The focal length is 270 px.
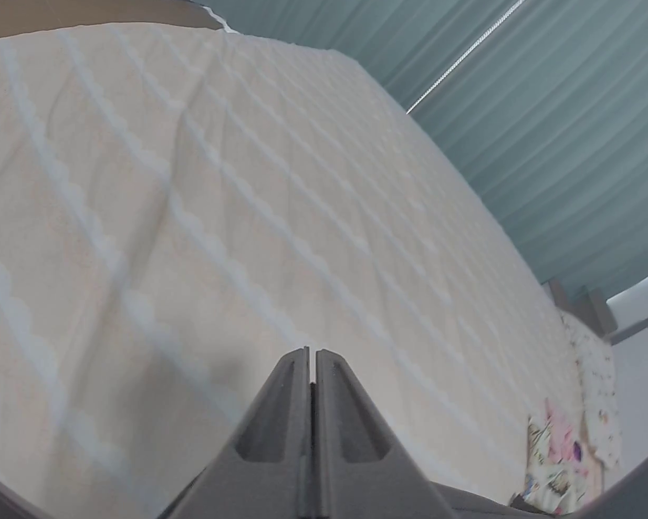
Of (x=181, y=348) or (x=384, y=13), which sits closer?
(x=181, y=348)

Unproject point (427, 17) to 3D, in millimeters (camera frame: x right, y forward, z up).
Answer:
(524, 957, 1141)

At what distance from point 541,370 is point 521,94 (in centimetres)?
116.9

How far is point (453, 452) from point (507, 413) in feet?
0.663

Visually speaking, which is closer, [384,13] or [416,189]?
[416,189]

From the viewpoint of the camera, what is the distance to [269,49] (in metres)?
0.486

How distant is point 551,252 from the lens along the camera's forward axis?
1.328 m

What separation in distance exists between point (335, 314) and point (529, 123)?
4.631 feet

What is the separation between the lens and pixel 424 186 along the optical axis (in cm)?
61.6

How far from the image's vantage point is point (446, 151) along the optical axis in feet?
4.242

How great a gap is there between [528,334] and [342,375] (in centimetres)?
82.1

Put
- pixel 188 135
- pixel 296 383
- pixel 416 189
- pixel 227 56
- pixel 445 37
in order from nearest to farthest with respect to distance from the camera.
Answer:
pixel 296 383 → pixel 188 135 → pixel 227 56 → pixel 416 189 → pixel 445 37

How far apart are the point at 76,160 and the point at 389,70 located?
1.466 m

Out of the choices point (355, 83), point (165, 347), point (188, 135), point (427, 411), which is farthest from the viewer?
point (355, 83)

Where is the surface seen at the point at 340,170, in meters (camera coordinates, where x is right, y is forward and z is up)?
(0.026, 0.404, 0.136)

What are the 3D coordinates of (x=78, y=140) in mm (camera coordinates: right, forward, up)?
(-217, 170, 96)

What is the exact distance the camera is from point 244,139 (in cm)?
30.4

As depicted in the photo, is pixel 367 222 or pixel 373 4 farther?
pixel 373 4

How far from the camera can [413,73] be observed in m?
1.145

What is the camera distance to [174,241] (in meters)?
0.199

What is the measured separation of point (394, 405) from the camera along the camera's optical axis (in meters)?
0.265

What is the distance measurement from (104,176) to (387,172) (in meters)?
0.471

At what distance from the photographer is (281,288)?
0.803ft
